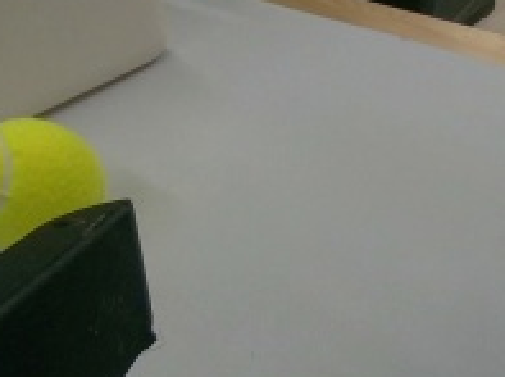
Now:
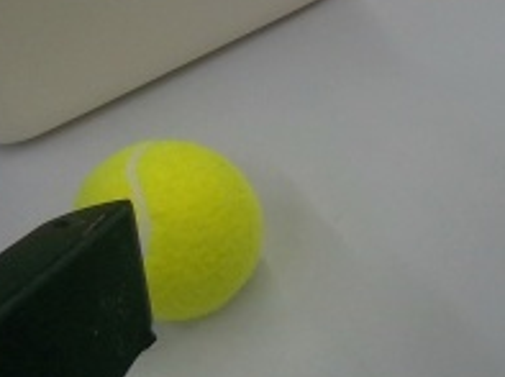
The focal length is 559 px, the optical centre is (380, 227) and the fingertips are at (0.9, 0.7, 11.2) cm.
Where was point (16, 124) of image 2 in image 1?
out of view
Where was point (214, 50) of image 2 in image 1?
[60, 103]
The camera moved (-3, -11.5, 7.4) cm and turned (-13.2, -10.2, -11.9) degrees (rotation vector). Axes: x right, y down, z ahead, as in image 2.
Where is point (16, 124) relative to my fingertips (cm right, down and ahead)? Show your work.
In image 1: out of view, so can't triangulate
Depth by eye ≈ 26.2 cm
Right of the camera ≈ -17.2 cm
Down from the camera ≈ -4.9 cm
From the fingertips = (right, down, depth) - fingertips = (-17.2, -4.9, 26.2) - (0.9, 0.7, 11.2) = (-18.1, -5.6, 15.0) cm
Between the fingers? no
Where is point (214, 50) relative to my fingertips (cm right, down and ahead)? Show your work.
In image 1: (60, 103)
Lens distortion: small
With the camera's turn undone = (60, 103) rotated by (13.2, 10.2, 11.9) degrees = (203, -82)
Parallax in y = -82 - 50 = -132 px
Pixels from centre = -82 - 227 = -309 px
Depth = (focal length × move down - pixels from centre × move ahead) / parallax = (559 × (-11.5) - (-309) × 7.4) / (-132) = (-6428.5 - (-2286.6)) / (-132) = -4141.9 / (-132) = 31.4 cm
Right of the camera = (x - centre x) × depth / focal length = (214 - 380) × 31.4 / 559 = -9.3 cm
Down from the camera = (y - centre y) × depth / focal length = (50 - 227) × 31.4 / 559 = -9.9 cm
From the fingertips = (right, down, depth) - fingertips = (-9.3, -9.9, 31.4) - (0.9, 0.7, 11.2) = (-10.2, -10.6, 20.2) cm
Between the fingers? no
